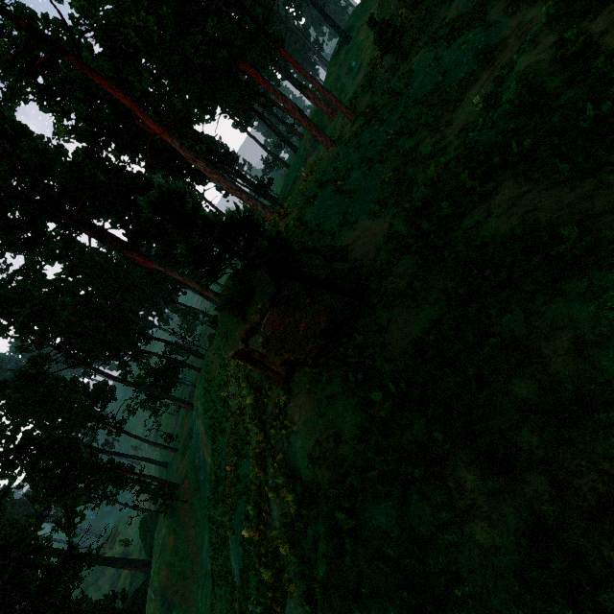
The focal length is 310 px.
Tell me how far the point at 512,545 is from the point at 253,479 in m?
10.2

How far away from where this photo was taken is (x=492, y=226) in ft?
23.6

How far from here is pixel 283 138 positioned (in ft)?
199

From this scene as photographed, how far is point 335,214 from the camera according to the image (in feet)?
52.1

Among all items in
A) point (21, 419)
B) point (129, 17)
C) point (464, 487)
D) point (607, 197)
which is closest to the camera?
point (464, 487)

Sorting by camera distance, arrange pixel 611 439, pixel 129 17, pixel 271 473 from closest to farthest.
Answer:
pixel 611 439, pixel 271 473, pixel 129 17

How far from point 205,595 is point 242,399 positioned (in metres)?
21.6

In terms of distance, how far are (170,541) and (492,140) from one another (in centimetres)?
5008

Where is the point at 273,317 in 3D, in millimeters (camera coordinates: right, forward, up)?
(-886, 8219, -270)

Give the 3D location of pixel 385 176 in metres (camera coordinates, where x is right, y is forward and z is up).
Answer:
(4.11, 16.16, 6.89)

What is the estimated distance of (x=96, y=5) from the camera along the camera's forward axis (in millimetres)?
16469

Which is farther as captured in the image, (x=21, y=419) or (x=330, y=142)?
(x=21, y=419)

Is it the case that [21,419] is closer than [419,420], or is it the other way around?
[419,420]

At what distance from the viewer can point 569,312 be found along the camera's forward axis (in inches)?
183

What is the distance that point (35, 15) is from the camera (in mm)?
24328

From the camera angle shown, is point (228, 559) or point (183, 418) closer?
point (228, 559)

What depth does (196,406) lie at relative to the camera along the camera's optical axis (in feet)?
126

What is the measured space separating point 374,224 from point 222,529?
2966 centimetres

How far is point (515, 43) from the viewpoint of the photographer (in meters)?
11.9

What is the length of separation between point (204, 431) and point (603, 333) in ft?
128

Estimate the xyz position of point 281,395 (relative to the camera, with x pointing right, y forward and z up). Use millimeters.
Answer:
(-758, 9156, -2647)

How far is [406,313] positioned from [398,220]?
15.3ft

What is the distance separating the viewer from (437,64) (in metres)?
15.8
